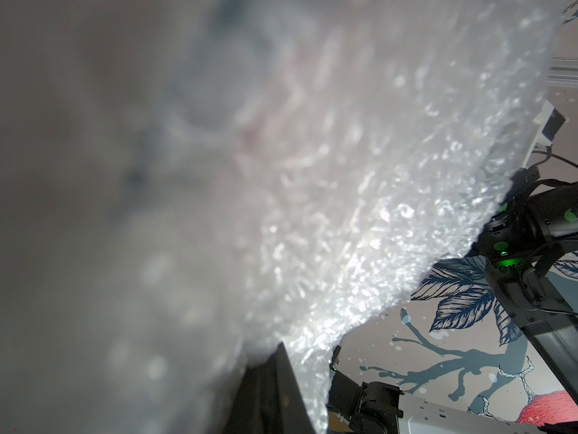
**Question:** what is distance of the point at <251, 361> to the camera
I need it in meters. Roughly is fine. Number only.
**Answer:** 0.08

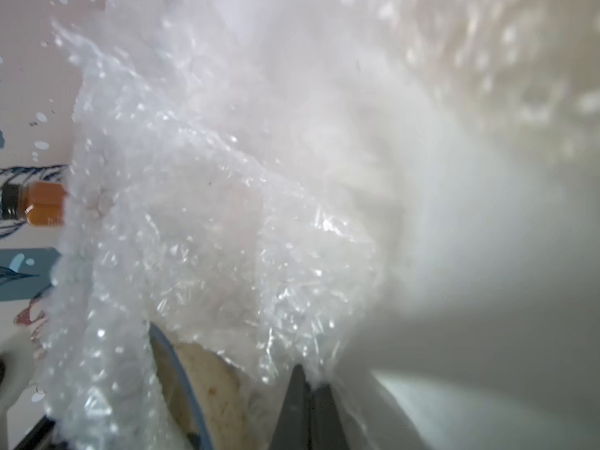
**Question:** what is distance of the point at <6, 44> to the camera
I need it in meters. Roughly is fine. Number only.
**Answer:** 0.38

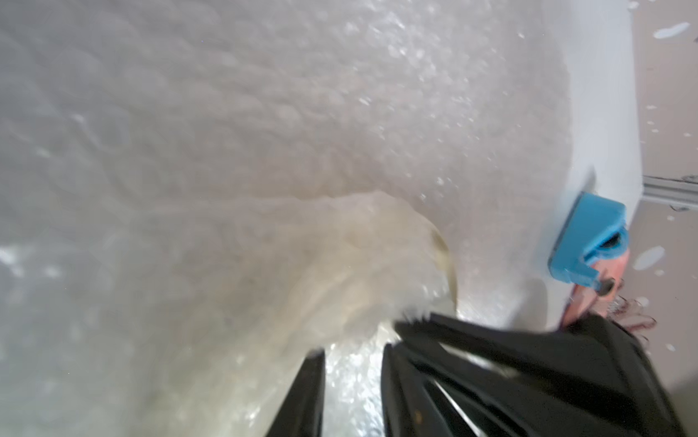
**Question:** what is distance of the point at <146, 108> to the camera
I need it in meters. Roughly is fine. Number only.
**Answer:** 0.07

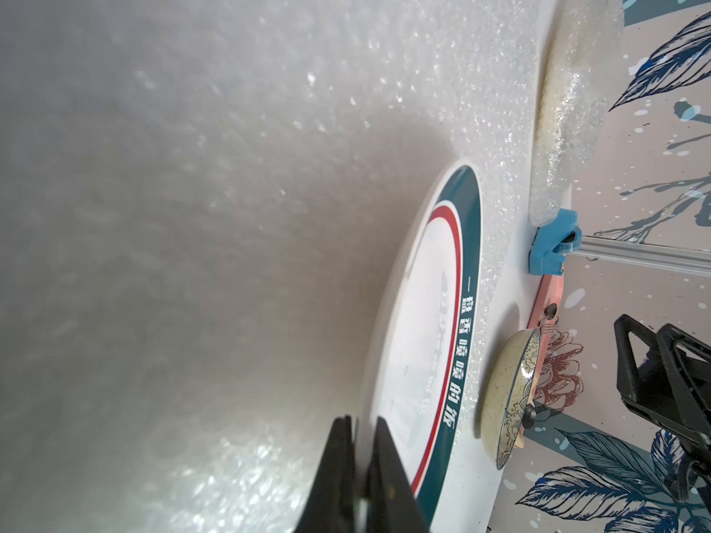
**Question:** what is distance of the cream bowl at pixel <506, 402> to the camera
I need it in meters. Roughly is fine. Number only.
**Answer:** 0.34

